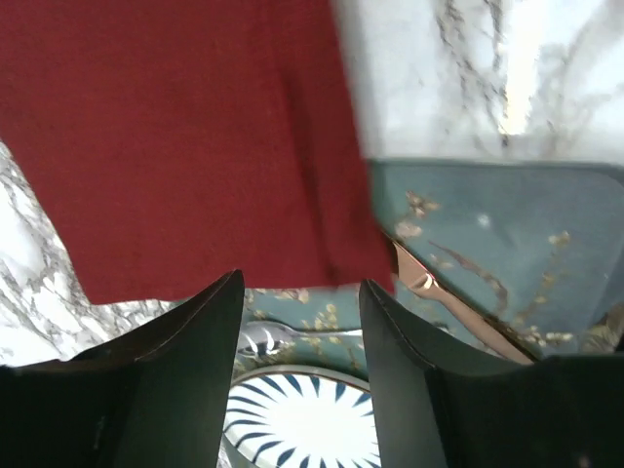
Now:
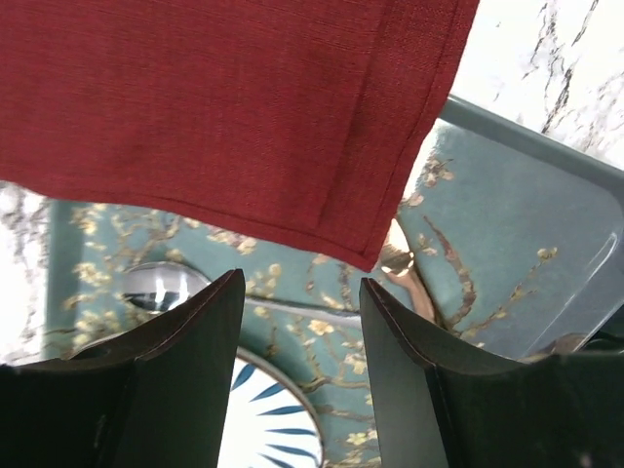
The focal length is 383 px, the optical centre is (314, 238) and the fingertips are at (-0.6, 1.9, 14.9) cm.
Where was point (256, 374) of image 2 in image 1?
[348, 388]
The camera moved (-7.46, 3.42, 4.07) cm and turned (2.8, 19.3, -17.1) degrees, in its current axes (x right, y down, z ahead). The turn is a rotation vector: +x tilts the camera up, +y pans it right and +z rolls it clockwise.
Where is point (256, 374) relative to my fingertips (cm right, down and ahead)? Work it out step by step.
Match in image 1: (348, 388)
Lens distortion: small
Without the rotation = (348, 388) rotated by (-2.8, -19.3, 17.1) degrees = (165, 401)
Disparity in x = 165 - 256 = -91 px
Pixels from centre = 165 - 314 = -149 px
Depth = (focal length · move right - pixels from centre · move ahead) / disparity = (383 · (-7.46) - (-149) · 4.07) / (-91) = (-2857.18 - (-606.43)) / (-91) = -2250.75 / (-91) = 24.7 cm
Right of the camera = (x - centre x) · depth / focal length = (256 - 314) · 24.7 / 383 = -3.7 cm
Down from the camera = (y - centre y) · depth / focal length = (374 - 238) · 24.7 / 383 = 8.8 cm
From the fingertips = (right, down, depth) - fingertips = (-3.7, 8.8, 24.7) - (-0.6, 1.9, 14.9) = (-3.1, 6.9, 9.8) cm
If I closed now, would that point be between the fingertips? no
